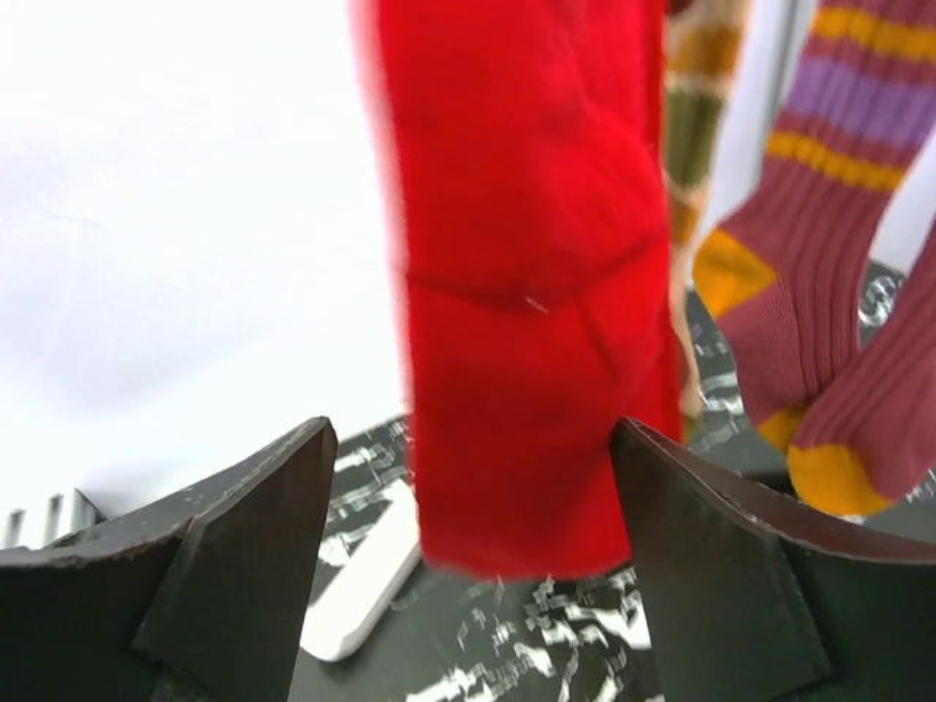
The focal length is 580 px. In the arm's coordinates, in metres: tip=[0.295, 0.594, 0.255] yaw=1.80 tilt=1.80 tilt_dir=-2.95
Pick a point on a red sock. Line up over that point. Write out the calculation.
Red sock: pixel (499, 123)
Spot straight below the gripper: (467, 431)
Offset right in the image ≈ 0.017 m
Offset up in the image ≈ 0.013 m
Image right, in the arm's axes = (cos(yaw), sin(yaw)) = (cos(1.80), sin(1.80)) = (-0.227, 0.974)
Image up, in the arm's axes = (-sin(yaw), cos(yaw)) = (-0.974, -0.227)
Move = offset right × image right + offset up × image up = 0.017 × (-0.227, 0.974) + 0.013 × (-0.974, -0.227) = (-0.017, 0.014) m
Target = tip + move = (0.295, 0.594) + (-0.017, 0.014) = (0.278, 0.608) m
Distance to move = √((-0.017)² + 0.014²) = 0.022 m
Already lined up (within 0.02 m)? 0.022 ≥ 0.02, so no
